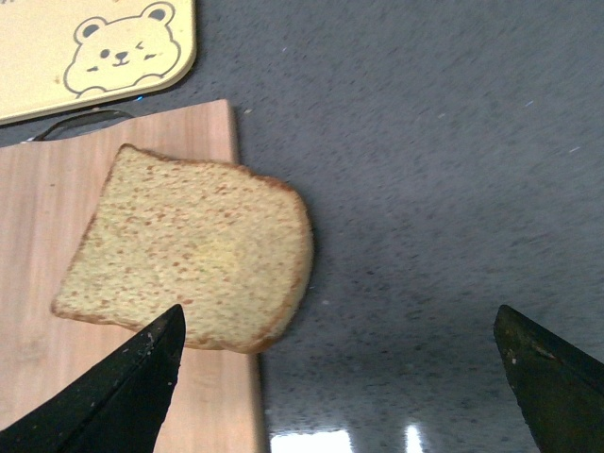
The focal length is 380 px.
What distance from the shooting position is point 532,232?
8.61 inches

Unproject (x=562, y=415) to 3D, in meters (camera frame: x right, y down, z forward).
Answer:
(0.055, 0.039, 0.078)

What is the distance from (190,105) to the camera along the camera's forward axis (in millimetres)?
292

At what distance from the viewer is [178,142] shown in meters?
0.27

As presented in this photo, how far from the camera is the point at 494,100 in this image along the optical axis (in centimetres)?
25.1

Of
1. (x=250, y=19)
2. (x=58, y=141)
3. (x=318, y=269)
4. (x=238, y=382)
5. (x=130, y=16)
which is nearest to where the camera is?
(x=238, y=382)

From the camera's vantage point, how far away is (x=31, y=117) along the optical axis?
314 millimetres

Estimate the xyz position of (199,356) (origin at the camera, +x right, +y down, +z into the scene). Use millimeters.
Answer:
(-59, 72, 217)

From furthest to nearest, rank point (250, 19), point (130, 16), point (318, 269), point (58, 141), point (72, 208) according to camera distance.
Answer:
point (130, 16) → point (250, 19) → point (58, 141) → point (72, 208) → point (318, 269)

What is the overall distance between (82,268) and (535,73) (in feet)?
1.05

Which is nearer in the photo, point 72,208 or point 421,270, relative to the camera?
point 421,270

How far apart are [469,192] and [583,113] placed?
0.299 feet

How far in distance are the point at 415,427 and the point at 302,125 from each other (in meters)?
0.20

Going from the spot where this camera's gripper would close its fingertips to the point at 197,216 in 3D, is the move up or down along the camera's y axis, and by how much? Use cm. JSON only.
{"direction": "up", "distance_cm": 3.1}

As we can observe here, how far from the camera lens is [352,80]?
27.5cm

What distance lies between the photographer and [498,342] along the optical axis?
0.10m

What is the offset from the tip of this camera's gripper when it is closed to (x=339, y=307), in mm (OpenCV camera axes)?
(14, 23, 122)

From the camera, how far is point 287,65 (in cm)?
29.0

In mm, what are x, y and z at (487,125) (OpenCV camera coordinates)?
(122, -69, 246)

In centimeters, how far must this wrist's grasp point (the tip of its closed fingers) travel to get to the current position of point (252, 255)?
11.7

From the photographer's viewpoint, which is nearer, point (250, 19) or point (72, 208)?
point (72, 208)

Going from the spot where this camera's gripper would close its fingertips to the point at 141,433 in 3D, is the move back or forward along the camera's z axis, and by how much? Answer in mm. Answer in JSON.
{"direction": "back", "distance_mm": 21}

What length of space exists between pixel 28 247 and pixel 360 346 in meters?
0.23

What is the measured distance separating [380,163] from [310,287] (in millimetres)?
94

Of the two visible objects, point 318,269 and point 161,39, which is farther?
point 161,39

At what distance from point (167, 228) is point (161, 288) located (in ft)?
0.12

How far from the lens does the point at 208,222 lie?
0.732 feet
